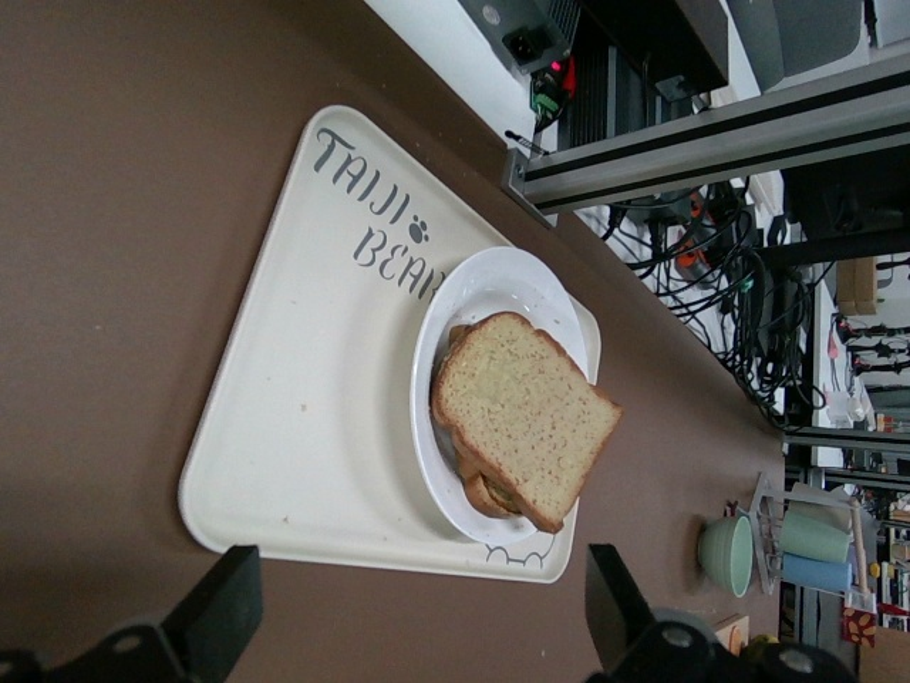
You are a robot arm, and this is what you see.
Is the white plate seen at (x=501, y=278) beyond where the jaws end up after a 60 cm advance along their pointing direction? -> No.
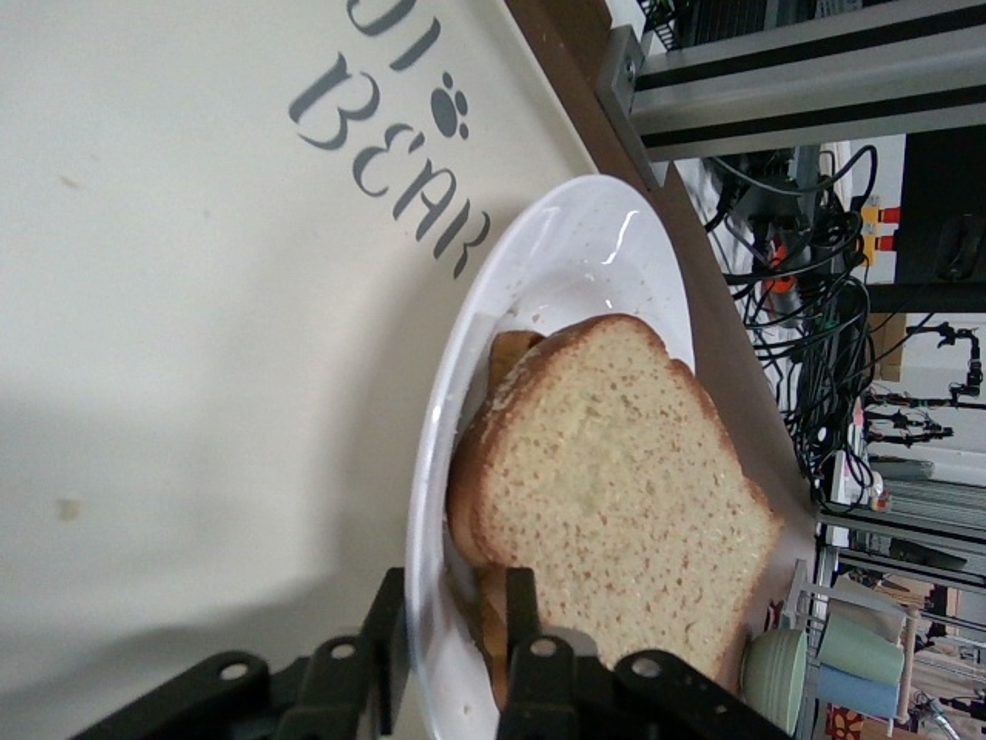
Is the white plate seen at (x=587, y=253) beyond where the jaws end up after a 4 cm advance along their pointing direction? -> Yes.
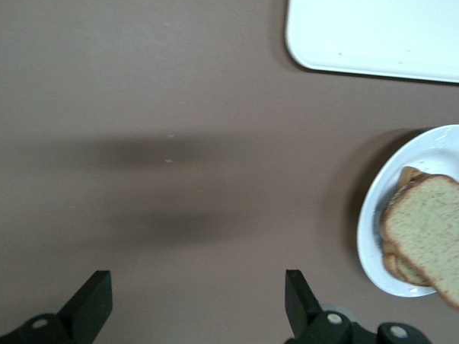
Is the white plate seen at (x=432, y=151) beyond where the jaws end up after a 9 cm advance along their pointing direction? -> Yes.
